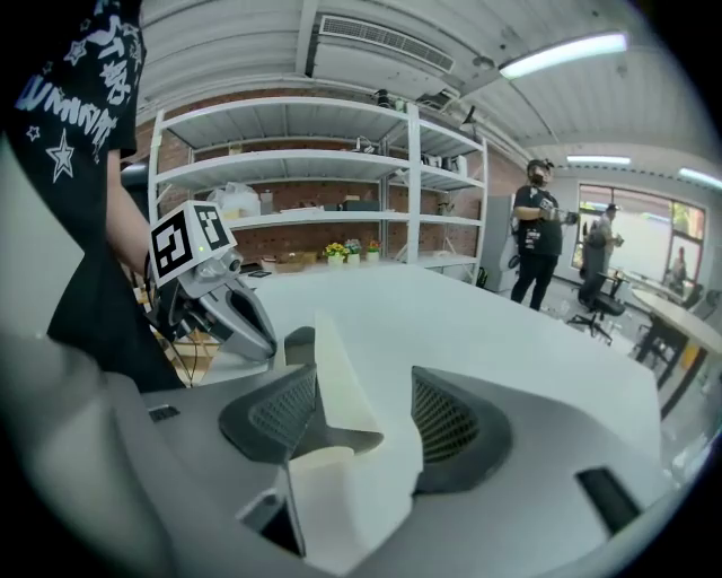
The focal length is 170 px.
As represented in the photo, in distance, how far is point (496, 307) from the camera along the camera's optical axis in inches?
12.96

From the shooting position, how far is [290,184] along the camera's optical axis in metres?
1.518

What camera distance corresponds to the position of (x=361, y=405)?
0.482ft

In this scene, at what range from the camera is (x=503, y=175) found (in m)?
2.499

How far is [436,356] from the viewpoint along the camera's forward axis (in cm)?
21.6

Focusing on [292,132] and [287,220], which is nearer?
[287,220]

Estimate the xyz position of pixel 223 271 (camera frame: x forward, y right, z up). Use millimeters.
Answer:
(169, -165, 16)

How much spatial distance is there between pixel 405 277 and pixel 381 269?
132 mm

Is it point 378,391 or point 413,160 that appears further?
point 413,160

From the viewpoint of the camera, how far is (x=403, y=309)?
1.147 ft

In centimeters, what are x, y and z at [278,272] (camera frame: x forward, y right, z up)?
(127.1, -67.8, 9.7)

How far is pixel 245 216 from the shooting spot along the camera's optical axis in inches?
40.50

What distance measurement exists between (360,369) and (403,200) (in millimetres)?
2163

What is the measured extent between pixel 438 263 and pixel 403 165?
95.2cm

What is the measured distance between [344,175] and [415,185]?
0.733 metres

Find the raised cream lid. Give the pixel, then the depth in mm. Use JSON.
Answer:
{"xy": [337, 371], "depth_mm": 190}

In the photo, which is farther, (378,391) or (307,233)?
(307,233)

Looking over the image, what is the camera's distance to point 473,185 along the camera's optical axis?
155.4cm
